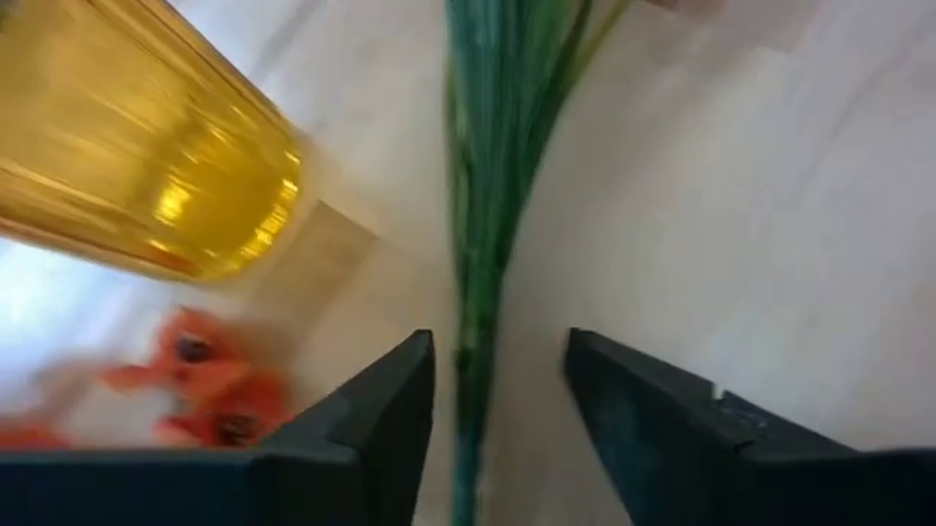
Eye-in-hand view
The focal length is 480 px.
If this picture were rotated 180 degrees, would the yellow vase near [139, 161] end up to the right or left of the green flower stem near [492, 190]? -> right
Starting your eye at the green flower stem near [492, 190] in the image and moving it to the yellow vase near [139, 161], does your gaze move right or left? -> left
